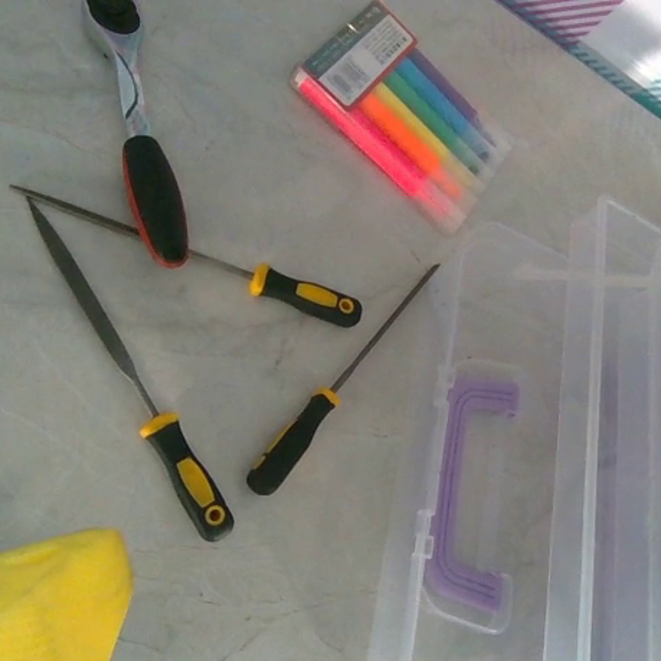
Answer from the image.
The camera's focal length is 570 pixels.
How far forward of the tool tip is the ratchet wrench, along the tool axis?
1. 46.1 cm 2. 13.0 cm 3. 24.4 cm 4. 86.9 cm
3
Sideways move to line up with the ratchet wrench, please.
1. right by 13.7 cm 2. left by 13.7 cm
2
